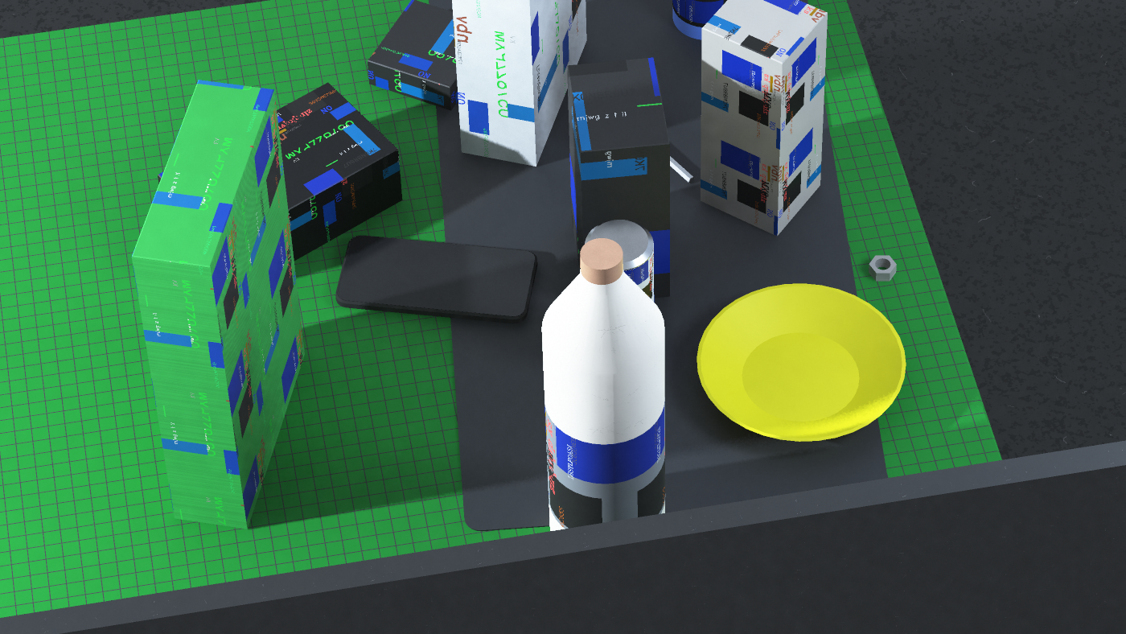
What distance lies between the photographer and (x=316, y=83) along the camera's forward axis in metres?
3.13

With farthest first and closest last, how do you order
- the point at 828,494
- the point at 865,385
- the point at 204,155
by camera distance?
the point at 865,385 > the point at 204,155 > the point at 828,494

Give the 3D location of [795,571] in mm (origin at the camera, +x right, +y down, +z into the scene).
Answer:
(153, 167, 2419)

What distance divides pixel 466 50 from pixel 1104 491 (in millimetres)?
786

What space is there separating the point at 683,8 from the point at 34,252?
589 mm

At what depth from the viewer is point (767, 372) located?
114.26 inches

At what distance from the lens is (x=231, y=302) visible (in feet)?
8.75

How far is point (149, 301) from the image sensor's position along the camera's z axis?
2634 millimetres

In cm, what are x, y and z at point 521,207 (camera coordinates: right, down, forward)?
(-3.4, -9.0, 303.2)

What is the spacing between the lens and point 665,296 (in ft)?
9.71

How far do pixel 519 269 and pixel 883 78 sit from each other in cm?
111.1

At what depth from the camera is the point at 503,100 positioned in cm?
301.3

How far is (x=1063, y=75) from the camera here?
3.99 meters

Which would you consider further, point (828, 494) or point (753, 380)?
point (753, 380)

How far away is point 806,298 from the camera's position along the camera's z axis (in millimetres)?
2934

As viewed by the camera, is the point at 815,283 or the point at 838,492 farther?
the point at 815,283

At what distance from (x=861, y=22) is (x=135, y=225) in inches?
49.41
